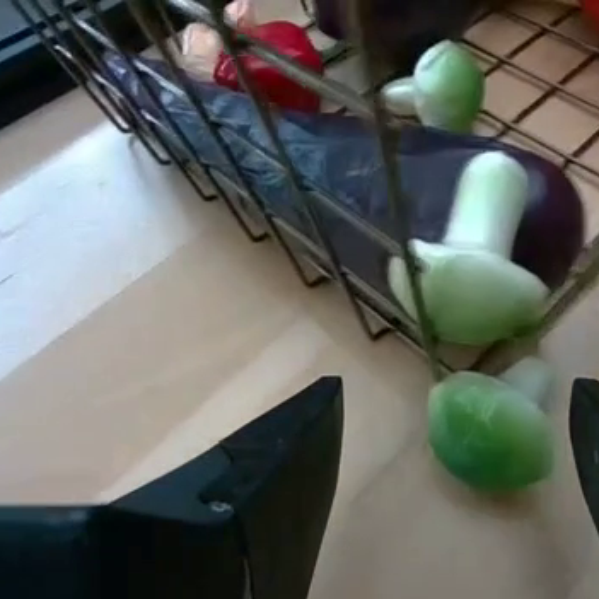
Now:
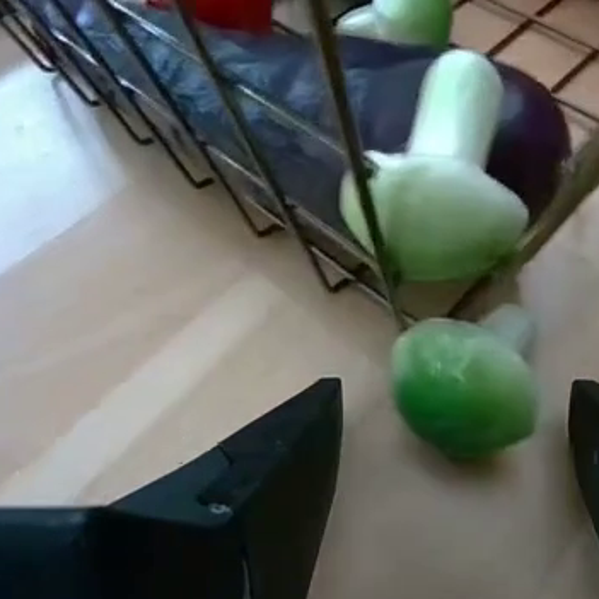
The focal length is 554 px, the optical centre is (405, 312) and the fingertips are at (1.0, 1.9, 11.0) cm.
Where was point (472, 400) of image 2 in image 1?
[496, 443]
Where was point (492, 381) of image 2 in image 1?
[513, 427]
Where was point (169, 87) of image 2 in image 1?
[239, 161]
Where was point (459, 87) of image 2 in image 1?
[491, 187]
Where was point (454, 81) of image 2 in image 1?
[487, 181]
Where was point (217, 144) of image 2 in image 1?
[282, 215]
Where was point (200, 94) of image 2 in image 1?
[265, 169]
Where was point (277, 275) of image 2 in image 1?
[325, 321]
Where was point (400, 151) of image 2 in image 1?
[439, 239]
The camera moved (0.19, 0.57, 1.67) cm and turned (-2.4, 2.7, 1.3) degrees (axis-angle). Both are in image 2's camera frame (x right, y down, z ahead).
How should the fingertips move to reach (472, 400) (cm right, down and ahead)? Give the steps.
In image 1: (496, 443)
Lens distortion: small
Without the rotation = (496, 443) rotated by (2.4, -2.7, -1.3) degrees = (471, 416)
Parallax in y = 416 - 400 = 16 px
Pixels from centre = 416 - 312 = 104 px
Depth = (focal length × move down - pixels from centre × move ahead) / parallax = (554 × 0.57 - 104 × 1.67) / 16 = (315.78 - 173.68) / 16 = 142.1 / 16 = 8.9 cm
Right of the camera = (x - centre x) × depth / focal length = (472 - 405) × 8.9 / 554 = 1.1 cm
Down from the camera = (y - centre y) × depth / focal length = (400 - 312) × 8.9 / 554 = 1.4 cm
Offset = (right, down, depth) - fingertips = (1.1, 1.4, 8.9) - (1.0, 1.9, 11.0) = (0.1, -0.5, -2.1) cm
Would the fingertips close on that exact spot? maybe
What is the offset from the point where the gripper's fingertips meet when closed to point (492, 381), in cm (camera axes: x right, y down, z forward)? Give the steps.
In image 1: (513, 427)
Lens distortion: small
Without the rotation = (513, 427) rotated by (2.4, -2.7, -1.3) degrees = (488, 400)
Parallax in y = 400 - 381 = 19 px
Pixels from centre = 400 - 312 = 88 px
Depth = (focal length × move down - pixels from centre × move ahead) / parallax = (554 × 0.57 - 88 × 1.67) / 19 = (315.78 - 146.96) / 19 = 168.82 / 19 = 8.9 cm
Right of the camera = (x - centre x) × depth / focal length = (492 - 405) × 8.9 / 554 = 1.4 cm
Down from the camera = (y - centre y) × depth / focal length = (381 - 312) × 8.9 / 554 = 1.1 cm
Offset = (right, down, depth) - fingertips = (1.4, 1.1, 8.9) - (1.0, 1.9, 11.0) = (0.4, -0.8, -2.1) cm
Would the fingertips close on that exact spot? maybe
